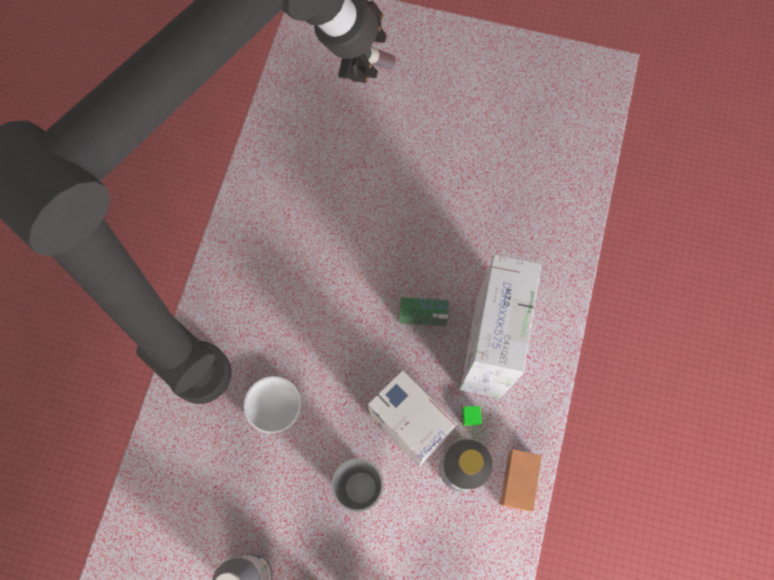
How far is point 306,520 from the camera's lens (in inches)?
42.39

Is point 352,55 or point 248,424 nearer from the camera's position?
point 352,55

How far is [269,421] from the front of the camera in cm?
111.2

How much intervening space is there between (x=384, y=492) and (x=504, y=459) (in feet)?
0.592

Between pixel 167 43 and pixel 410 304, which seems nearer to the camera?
pixel 167 43

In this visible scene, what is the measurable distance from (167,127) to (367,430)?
144.5cm

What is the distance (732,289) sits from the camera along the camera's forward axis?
81.32 inches

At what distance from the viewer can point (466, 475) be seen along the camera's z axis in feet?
3.174

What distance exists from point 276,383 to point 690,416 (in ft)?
4.238

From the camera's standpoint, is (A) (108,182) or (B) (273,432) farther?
(A) (108,182)

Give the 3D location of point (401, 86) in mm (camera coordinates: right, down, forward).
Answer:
(25, -345, 1278)

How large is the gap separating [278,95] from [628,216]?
4.011 ft

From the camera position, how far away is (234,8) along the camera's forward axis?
2.026 feet

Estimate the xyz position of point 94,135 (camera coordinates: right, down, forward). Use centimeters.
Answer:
(-21.6, -11.4, 55.7)

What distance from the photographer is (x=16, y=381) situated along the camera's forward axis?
2.010 m

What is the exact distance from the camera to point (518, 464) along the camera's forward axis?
3.451ft

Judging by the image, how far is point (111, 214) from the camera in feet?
7.041

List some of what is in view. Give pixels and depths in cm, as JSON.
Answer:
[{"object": "bowl", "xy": [272, 405], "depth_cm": 112.0}]
